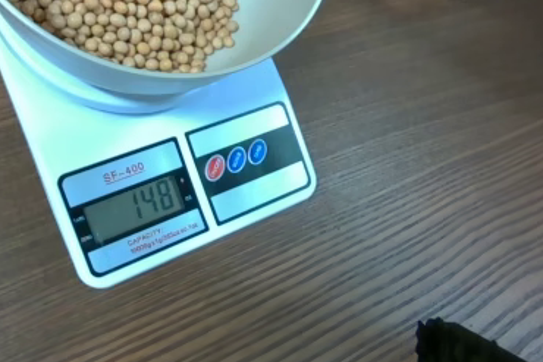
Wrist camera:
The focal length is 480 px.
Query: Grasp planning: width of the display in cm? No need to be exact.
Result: 2 cm
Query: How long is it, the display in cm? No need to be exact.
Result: 5 cm
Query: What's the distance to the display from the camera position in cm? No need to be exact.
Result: 25 cm
